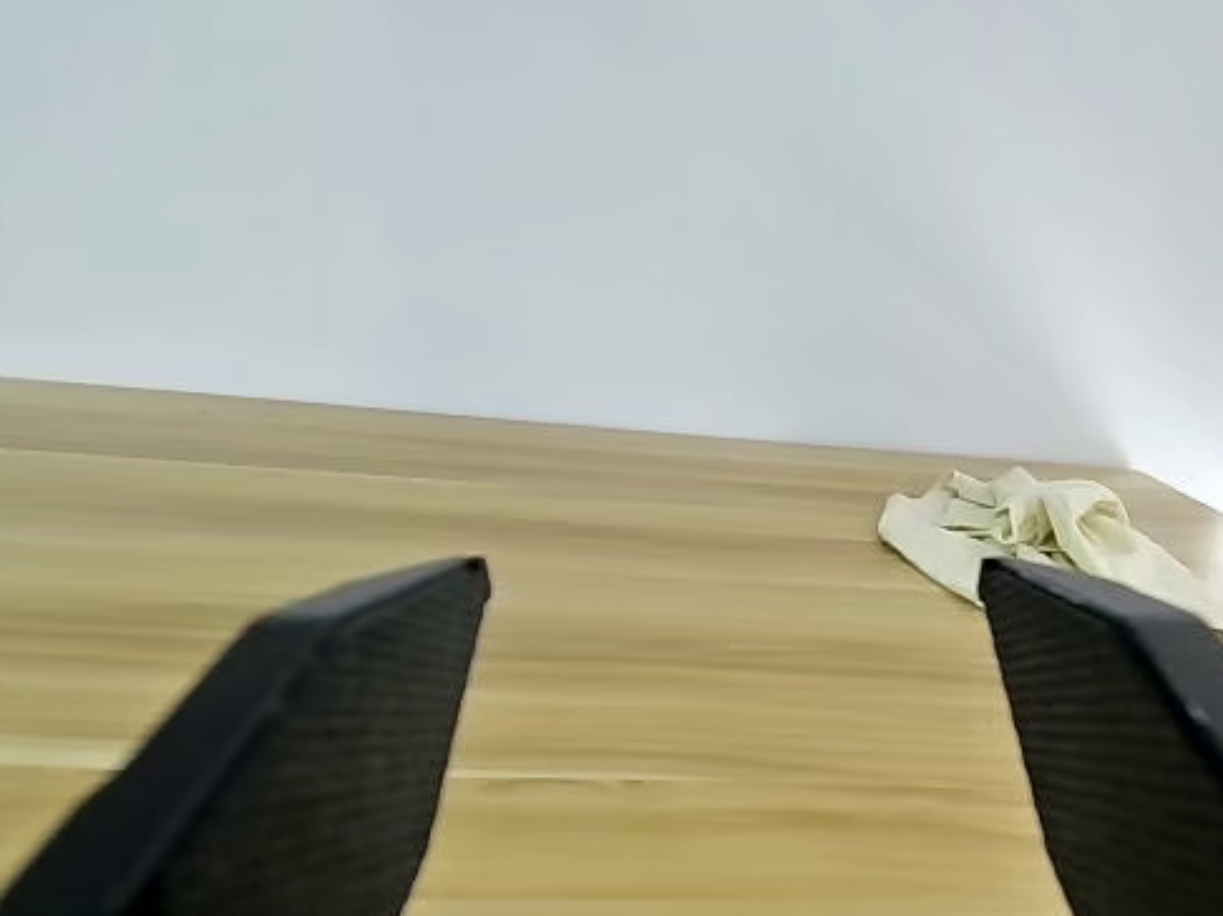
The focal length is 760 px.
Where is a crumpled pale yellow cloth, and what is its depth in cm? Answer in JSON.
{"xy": [1040, 532], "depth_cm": 54.2}
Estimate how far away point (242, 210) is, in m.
0.612
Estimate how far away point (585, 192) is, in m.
0.635
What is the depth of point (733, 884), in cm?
26.4
